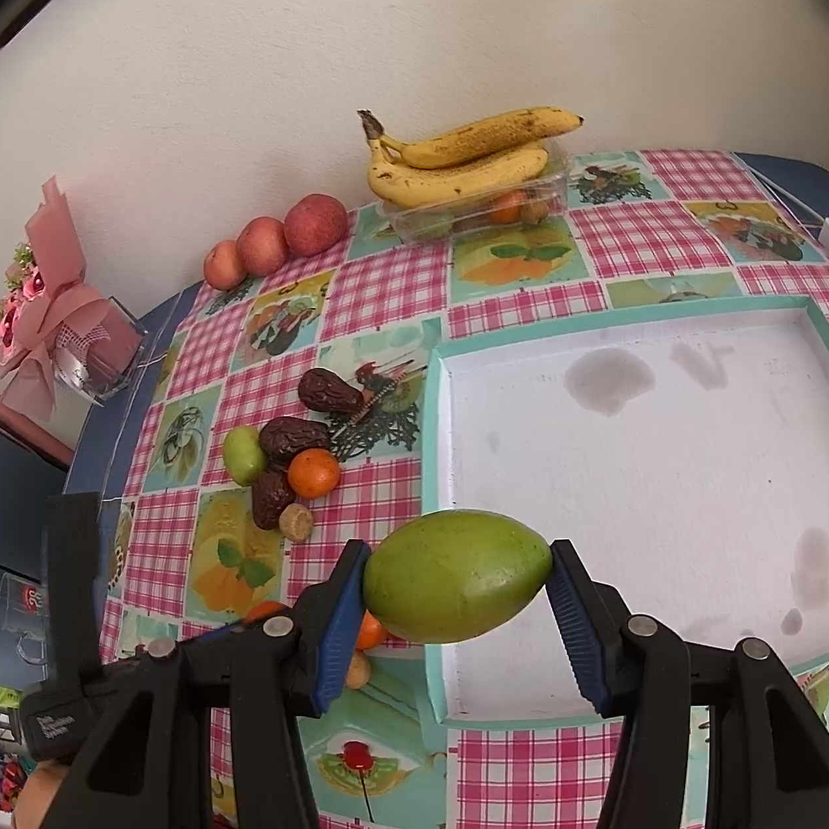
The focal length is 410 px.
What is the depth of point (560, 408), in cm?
24.7
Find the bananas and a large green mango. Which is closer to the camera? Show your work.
Bananas: at (463, 157), depth ~ 31.0 cm
Large green mango: at (457, 575), depth ~ 9.4 cm
Depths: 9.4 < 31.0
Answer: large green mango
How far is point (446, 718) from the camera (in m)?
0.17
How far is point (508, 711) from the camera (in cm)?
18.0
